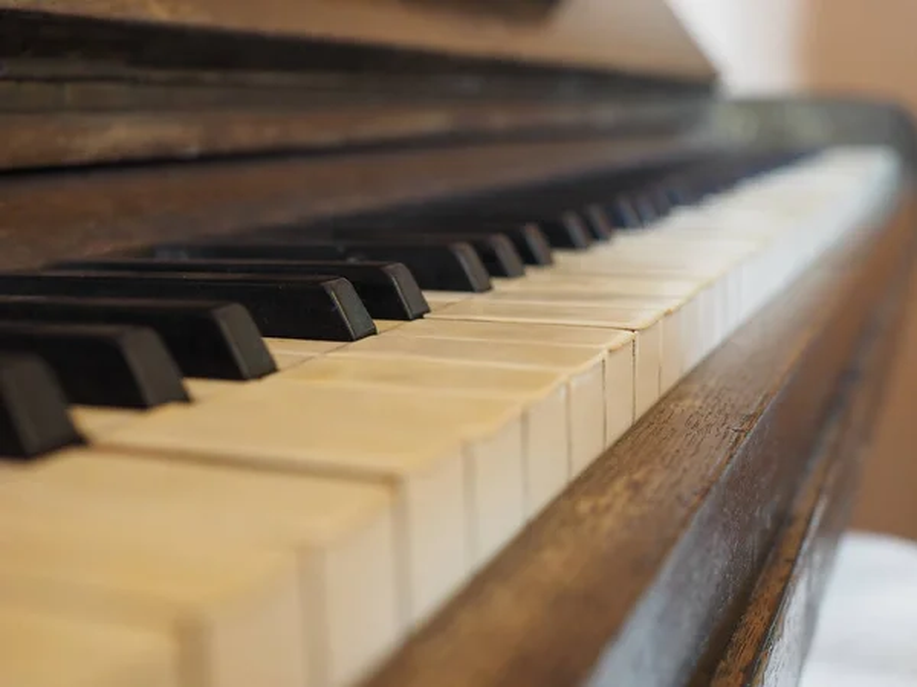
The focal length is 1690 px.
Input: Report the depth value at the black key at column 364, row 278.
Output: I'd estimate 0.352 m.
